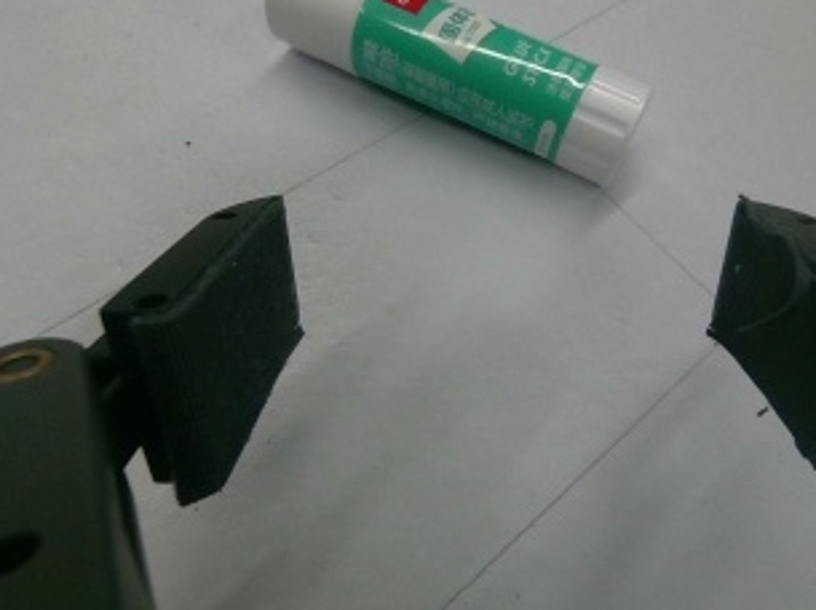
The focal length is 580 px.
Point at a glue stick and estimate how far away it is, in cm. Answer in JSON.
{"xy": [458, 68], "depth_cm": 13.4}
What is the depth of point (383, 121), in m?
0.152
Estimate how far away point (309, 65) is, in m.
0.158
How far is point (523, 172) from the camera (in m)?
0.148
